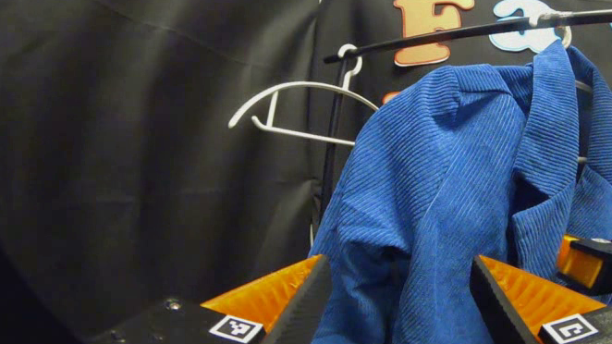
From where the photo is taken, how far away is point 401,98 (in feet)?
0.78

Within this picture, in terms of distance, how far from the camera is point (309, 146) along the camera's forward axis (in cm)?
104.0

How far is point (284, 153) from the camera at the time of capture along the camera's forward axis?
0.98 metres

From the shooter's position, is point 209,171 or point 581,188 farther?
point 209,171

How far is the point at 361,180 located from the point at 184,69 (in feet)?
1.84

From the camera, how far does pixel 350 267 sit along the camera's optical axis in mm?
238

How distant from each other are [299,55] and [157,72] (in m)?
0.58

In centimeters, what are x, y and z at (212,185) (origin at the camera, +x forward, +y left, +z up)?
(73.7, 24.3, -4.7)

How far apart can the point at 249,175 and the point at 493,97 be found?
0.72 metres

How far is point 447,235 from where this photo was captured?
212mm

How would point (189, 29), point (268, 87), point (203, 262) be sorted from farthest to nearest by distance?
point (268, 87)
point (203, 262)
point (189, 29)

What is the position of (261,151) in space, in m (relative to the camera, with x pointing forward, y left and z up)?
(0.887, 0.136, 0.065)

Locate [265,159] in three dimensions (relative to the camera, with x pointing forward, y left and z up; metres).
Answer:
(0.912, 0.125, 0.039)

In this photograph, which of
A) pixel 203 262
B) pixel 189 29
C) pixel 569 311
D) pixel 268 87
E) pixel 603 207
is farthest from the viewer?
pixel 268 87

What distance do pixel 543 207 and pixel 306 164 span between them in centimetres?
88.0

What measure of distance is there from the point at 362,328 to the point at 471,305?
0.353 feet

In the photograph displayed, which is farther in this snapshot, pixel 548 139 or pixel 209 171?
pixel 209 171

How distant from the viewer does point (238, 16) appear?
69.7 centimetres

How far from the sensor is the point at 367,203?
23.5 centimetres

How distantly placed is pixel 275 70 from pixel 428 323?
867 millimetres

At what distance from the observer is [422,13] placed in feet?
2.51

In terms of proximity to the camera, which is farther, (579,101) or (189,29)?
(189,29)

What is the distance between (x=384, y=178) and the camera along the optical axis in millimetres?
242
